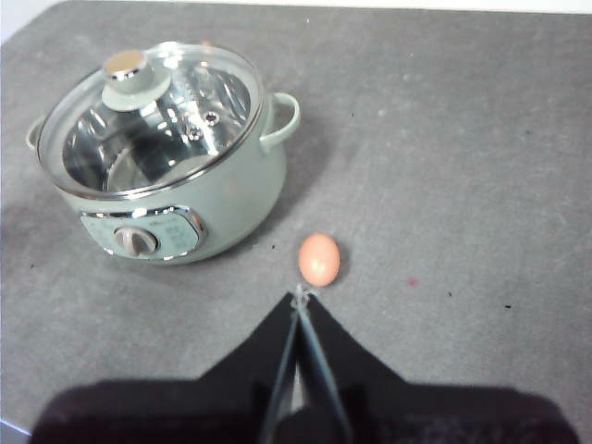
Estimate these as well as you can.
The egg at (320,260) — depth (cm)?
About 41.4 cm.
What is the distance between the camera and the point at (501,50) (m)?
Depth: 0.611 m.
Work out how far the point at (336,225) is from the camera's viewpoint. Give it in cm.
I'd say 48.0 cm.
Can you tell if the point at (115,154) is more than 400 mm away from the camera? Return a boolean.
true
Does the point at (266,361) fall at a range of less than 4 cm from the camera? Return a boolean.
false
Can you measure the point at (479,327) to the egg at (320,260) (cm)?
Looks like 16.0 cm.
